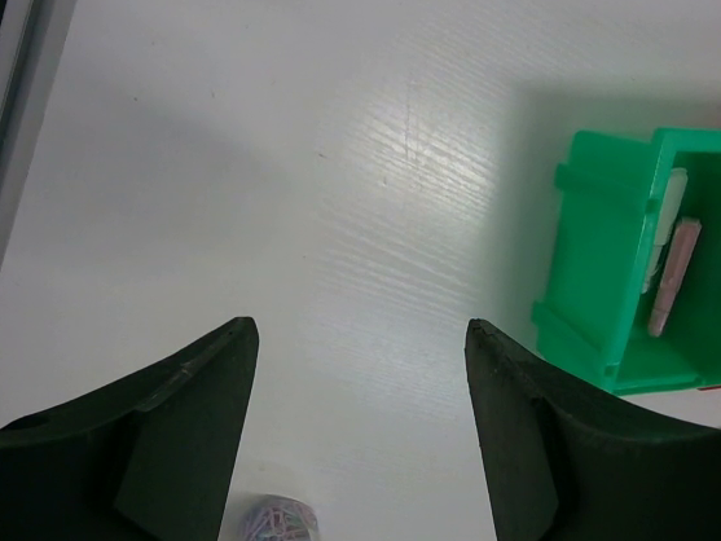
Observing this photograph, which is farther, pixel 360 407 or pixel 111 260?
pixel 360 407

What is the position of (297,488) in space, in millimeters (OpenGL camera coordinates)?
(-42, -145, -337)

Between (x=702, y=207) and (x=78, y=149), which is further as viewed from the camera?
(x=702, y=207)

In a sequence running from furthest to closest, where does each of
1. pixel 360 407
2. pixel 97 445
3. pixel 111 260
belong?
pixel 360 407 → pixel 111 260 → pixel 97 445

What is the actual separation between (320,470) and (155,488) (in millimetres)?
266

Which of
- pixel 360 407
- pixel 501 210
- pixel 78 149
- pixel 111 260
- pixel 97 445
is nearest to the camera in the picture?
pixel 97 445

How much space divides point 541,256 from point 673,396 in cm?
18.4

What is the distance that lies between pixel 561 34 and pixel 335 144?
0.136 meters

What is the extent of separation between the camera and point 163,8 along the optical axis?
0.230 m

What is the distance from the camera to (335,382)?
314mm

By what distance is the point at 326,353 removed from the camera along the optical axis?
1.003ft

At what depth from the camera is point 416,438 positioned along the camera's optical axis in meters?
0.342

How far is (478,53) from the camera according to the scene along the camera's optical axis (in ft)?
0.862

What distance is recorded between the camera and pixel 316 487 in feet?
1.114

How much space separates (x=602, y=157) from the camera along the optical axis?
255 mm

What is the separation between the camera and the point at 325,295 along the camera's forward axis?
29.3cm

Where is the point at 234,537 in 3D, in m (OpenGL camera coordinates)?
(-0.084, -0.179, -0.338)

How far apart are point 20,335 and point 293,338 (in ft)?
0.464

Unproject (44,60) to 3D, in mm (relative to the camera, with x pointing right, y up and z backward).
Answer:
(-141, 94, -229)

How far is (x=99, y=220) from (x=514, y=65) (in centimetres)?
23.0

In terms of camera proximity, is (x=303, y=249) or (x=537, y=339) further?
(x=537, y=339)

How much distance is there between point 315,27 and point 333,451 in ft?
0.824

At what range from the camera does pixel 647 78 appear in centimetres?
28.5
